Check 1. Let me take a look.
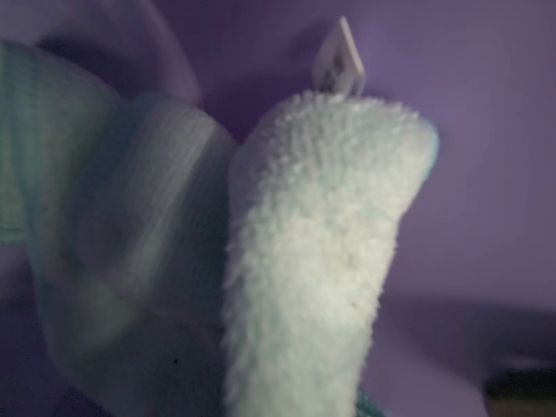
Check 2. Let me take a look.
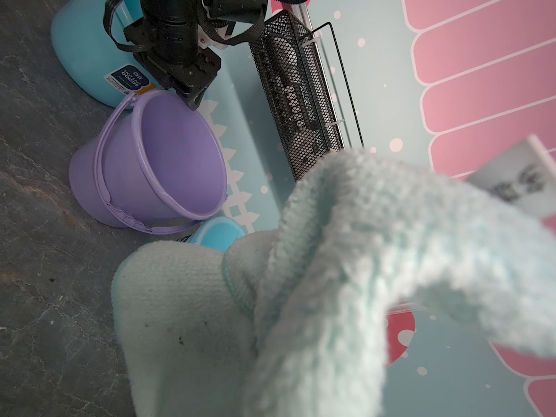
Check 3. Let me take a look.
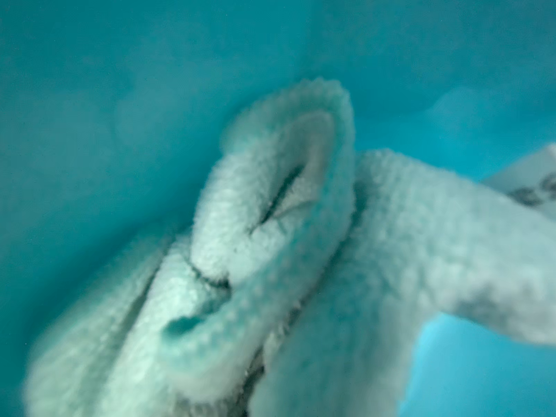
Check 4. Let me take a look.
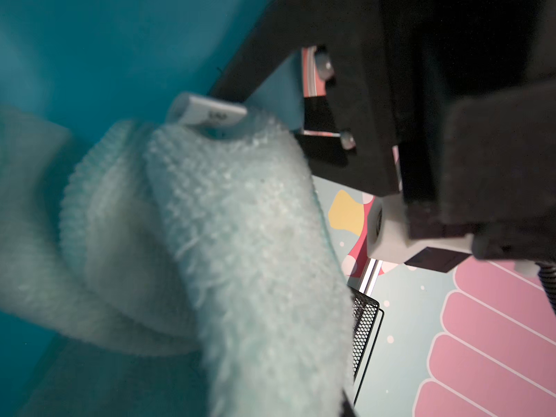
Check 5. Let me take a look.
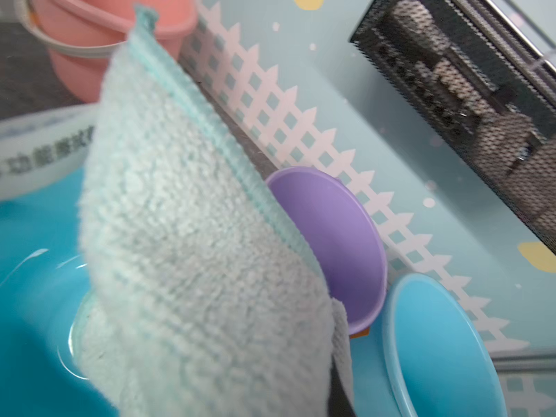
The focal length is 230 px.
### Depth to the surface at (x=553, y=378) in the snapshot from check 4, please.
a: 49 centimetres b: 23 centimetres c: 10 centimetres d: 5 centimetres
a

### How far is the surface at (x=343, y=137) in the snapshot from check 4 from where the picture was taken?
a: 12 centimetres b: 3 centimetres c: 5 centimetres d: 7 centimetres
d

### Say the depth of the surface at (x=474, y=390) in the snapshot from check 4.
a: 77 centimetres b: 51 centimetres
b

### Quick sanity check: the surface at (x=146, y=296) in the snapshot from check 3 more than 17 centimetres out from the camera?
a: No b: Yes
a

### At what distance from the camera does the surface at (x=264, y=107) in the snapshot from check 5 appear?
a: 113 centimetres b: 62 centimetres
b

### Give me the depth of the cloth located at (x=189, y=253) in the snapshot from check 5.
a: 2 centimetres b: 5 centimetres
b

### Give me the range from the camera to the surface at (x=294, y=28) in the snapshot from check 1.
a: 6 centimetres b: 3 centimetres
a

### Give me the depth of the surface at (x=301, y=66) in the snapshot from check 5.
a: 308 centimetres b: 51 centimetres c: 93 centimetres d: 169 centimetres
b

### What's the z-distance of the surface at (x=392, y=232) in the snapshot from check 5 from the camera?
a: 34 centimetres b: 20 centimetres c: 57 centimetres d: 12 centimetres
c

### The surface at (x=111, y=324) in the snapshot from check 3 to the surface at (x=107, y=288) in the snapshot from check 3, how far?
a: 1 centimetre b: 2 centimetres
a

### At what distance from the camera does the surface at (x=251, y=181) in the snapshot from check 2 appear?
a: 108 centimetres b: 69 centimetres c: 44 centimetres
b

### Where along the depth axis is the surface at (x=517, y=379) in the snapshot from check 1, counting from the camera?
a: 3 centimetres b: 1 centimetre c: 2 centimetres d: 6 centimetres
d

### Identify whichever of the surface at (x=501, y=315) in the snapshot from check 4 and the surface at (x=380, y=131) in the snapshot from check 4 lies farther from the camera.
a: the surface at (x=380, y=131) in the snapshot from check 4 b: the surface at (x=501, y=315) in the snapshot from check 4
b

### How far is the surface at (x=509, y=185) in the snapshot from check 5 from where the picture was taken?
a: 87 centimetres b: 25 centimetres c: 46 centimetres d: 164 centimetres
b

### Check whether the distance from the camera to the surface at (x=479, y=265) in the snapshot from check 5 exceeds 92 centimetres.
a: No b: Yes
a

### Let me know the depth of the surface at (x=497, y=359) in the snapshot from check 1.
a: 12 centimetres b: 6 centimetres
b

